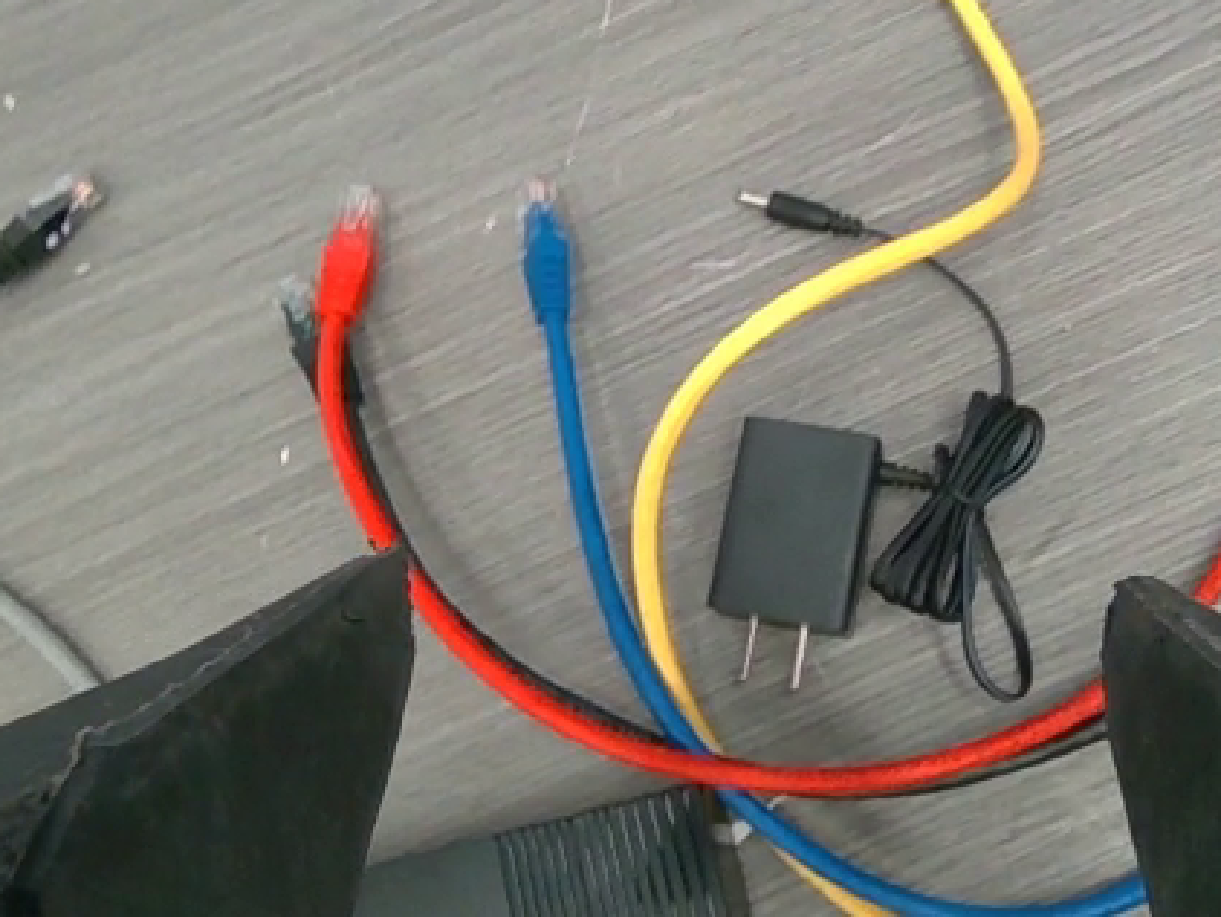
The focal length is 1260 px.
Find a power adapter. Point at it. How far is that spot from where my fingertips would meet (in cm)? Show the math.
Where the fingertips would meet: at (742, 600), depth ≈ 14.9 cm
Power adapter: at (808, 467), depth ≈ 30.8 cm
Forward = object depth − fingertip depth = 30.8 − 14.9 = 15.9 cm
Right of the fingertips ≈ 1.3 cm
Down from the fingertips ≈ -1.5 cm
Straight-line distance = √(forward² + right² + down²) = √(15.9² + 1.3² + (-1.5)²) = 16.0 cm
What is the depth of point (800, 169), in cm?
35.0
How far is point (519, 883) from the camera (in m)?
0.288
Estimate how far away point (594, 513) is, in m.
0.317
